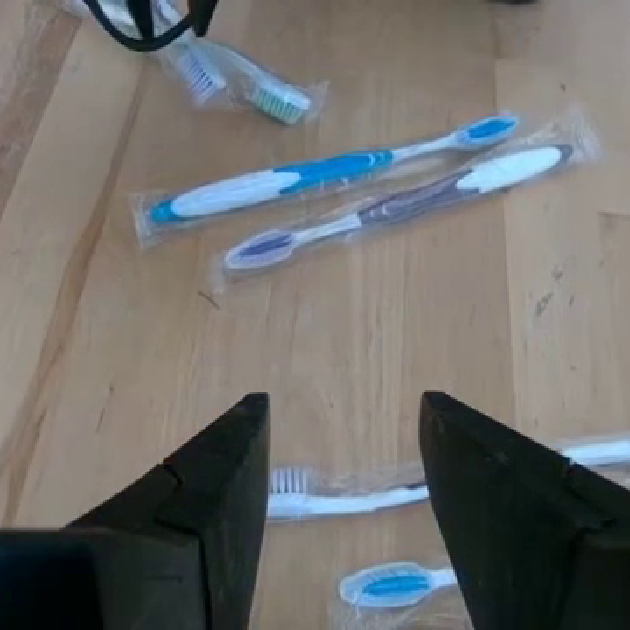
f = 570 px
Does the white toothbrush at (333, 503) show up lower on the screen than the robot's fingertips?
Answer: yes
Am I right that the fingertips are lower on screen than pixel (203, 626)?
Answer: no
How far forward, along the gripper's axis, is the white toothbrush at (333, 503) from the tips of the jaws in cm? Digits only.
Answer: 7.6
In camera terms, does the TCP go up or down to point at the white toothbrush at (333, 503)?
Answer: down
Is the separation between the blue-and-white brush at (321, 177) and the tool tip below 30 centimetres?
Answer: yes
